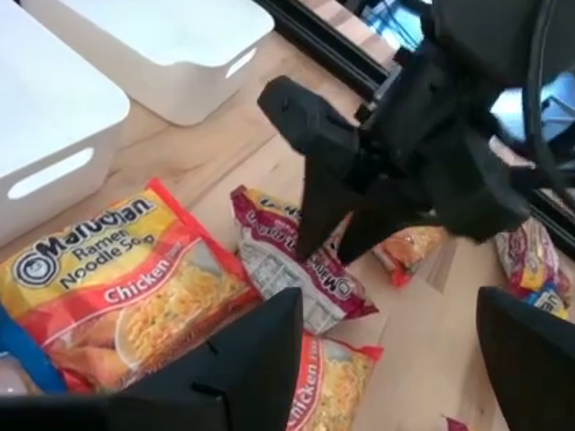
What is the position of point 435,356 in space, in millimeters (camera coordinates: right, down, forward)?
(140, 134, 398)

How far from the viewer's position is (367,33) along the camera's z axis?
740 mm

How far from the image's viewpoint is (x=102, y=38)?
1.310 ft

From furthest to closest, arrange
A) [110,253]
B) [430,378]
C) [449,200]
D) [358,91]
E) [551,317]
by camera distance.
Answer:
[358,91] > [430,378] > [110,253] > [449,200] > [551,317]

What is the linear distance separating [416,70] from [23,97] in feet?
1.055

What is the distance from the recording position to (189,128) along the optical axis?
45.3 cm

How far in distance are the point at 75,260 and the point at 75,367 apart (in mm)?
67

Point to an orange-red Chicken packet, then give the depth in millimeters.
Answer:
(114, 276), 296 millimeters

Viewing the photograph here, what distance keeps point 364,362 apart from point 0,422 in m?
0.329

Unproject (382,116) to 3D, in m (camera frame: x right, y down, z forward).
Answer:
(0.052, -0.054, 0.236)

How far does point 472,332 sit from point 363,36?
51.6 centimetres

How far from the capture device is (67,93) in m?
0.368

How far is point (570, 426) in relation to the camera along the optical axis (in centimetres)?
6.2

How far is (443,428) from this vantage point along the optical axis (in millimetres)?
357

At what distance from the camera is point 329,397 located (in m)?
0.299

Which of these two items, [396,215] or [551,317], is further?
[396,215]

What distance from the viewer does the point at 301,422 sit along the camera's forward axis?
0.283 metres

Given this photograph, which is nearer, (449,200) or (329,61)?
(449,200)
